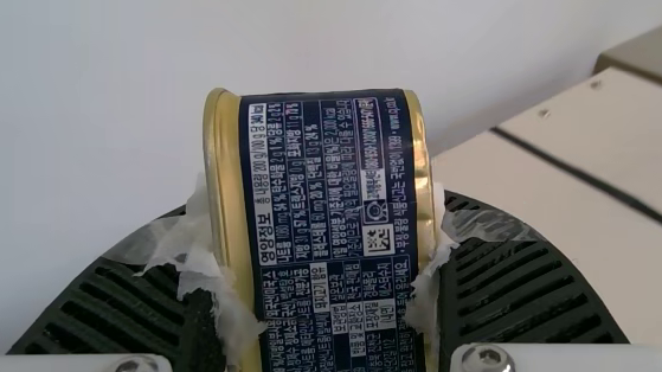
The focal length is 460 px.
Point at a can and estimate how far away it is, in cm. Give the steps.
Pixel: (320, 179)
Opposite edges: (234, 282), (426, 262)
Apparent size = √((426 - 234)² + (282 - 262)²) = 193 px
True size ≈ 4.1 cm
Depth = focal length × true size / apparent size = 460 × 4.1 / 193 = 9.8 cm
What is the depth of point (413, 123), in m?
0.102
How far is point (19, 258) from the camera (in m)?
0.334
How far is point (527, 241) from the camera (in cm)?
10.3
